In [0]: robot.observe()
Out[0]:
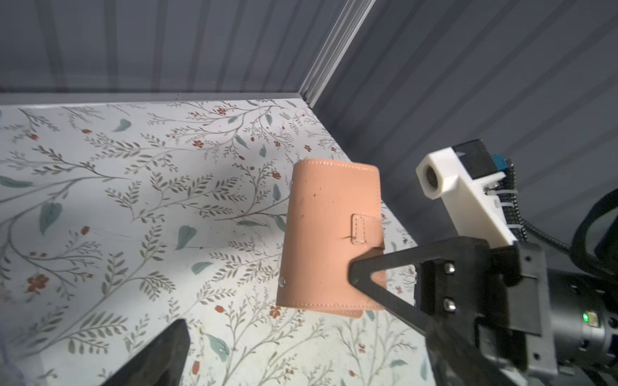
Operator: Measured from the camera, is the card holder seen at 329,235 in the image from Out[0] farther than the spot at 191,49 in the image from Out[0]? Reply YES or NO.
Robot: NO
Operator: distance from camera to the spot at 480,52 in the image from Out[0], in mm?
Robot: 407mm
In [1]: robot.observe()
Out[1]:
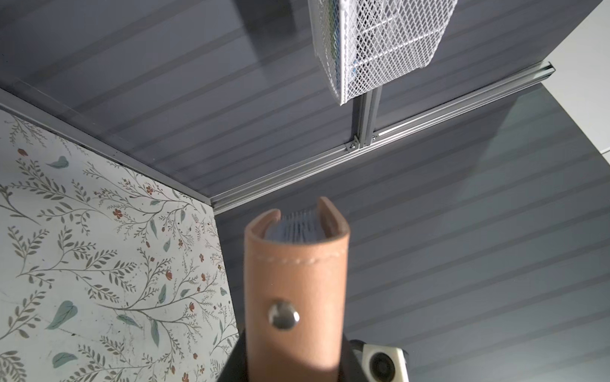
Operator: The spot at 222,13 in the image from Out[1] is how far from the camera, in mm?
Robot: 294mm
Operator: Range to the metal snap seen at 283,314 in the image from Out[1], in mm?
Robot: 62mm
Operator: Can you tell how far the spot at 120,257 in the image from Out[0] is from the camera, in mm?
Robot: 234mm
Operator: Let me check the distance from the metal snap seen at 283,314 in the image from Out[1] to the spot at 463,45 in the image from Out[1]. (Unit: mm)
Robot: 612mm
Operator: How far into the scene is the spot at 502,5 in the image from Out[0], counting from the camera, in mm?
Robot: 376mm
